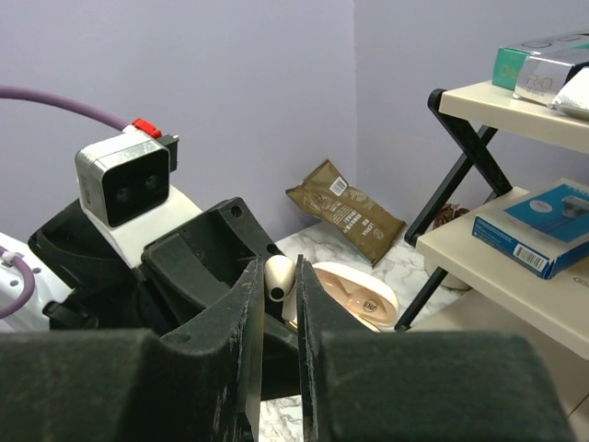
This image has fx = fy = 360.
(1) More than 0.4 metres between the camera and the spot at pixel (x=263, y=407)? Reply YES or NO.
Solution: YES
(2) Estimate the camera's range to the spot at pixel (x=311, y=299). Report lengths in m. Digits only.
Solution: 0.101
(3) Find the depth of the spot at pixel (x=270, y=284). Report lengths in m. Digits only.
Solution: 0.136
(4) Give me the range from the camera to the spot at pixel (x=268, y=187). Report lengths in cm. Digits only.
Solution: 88.7
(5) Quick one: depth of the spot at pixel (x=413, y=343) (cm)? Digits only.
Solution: 3.3
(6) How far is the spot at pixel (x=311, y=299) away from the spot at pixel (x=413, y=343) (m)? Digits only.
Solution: 0.069
